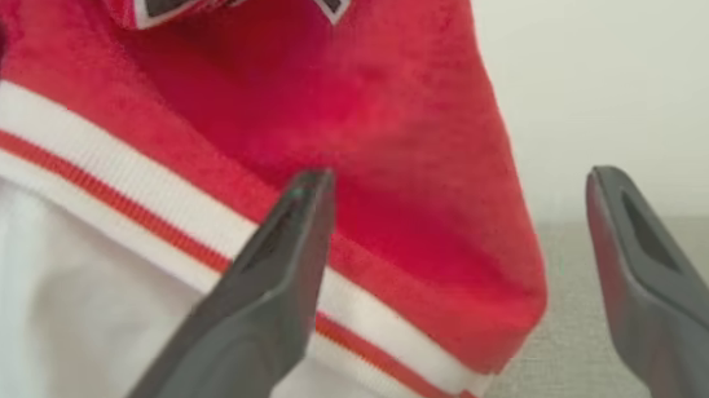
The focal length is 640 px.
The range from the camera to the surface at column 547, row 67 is 57.4 centimeters.
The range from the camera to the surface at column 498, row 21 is 55.7 centimeters.
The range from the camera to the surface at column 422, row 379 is 15.1 centimeters.
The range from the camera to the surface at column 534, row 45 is 56.5 centimeters.
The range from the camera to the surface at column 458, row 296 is 15.8 centimeters.
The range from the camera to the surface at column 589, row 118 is 59.5 centimeters.
